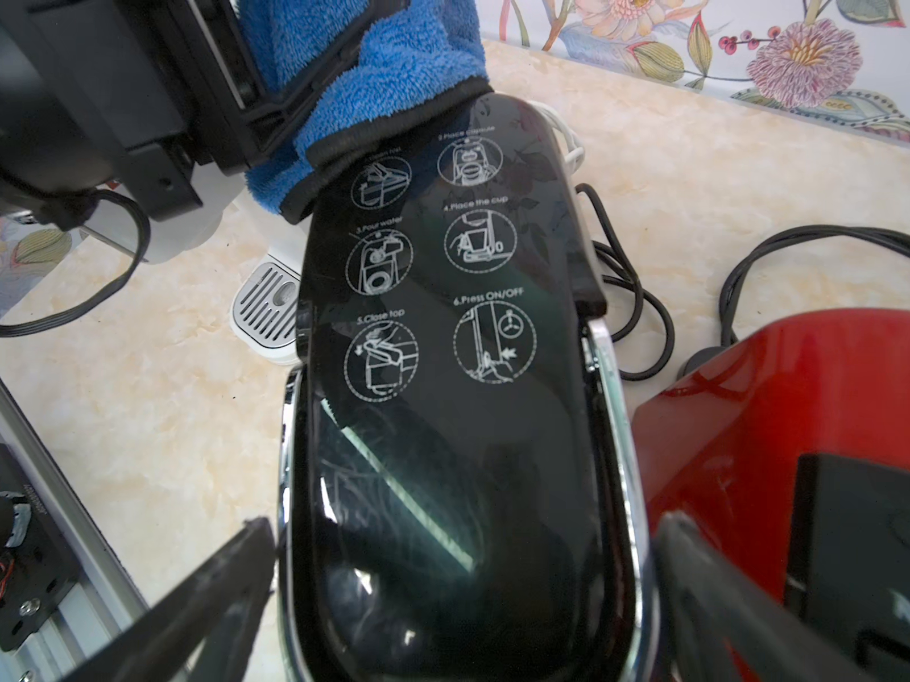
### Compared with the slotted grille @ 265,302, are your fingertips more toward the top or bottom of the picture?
Bottom.

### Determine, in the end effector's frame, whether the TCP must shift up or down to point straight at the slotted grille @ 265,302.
Down.

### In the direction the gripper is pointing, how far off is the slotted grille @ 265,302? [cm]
31.1 cm.

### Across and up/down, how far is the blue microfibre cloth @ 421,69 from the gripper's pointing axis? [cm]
1.6 cm left, then 10.3 cm up.

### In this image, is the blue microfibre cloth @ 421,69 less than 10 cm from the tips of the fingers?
No.

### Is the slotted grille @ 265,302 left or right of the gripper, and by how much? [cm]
21.4 cm left.

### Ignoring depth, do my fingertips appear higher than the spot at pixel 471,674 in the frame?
Yes.

